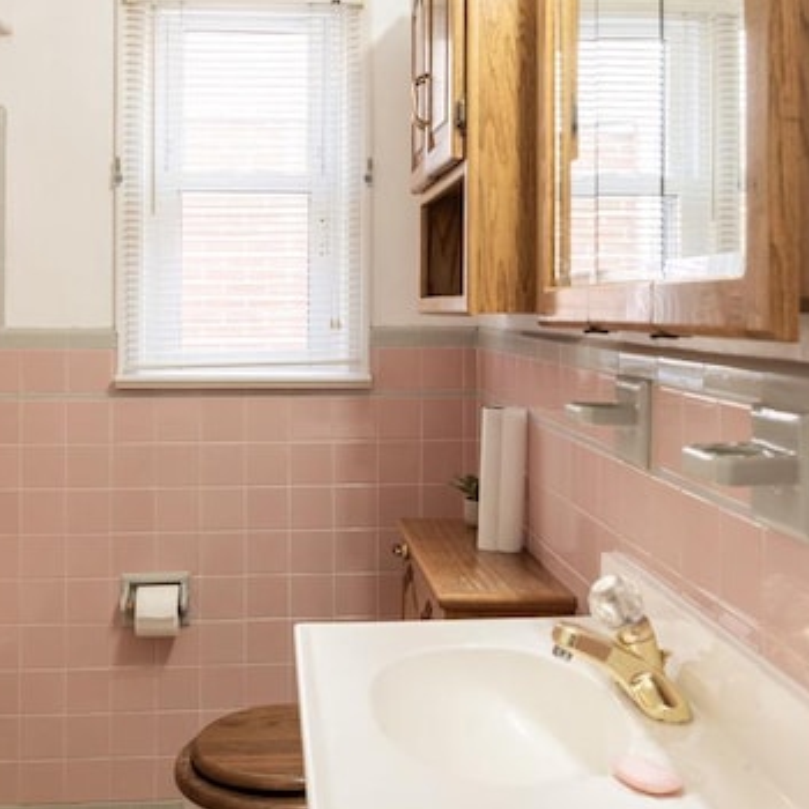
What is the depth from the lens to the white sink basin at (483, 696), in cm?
134.6
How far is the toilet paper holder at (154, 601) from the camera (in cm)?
251.2
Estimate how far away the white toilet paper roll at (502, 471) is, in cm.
203.1
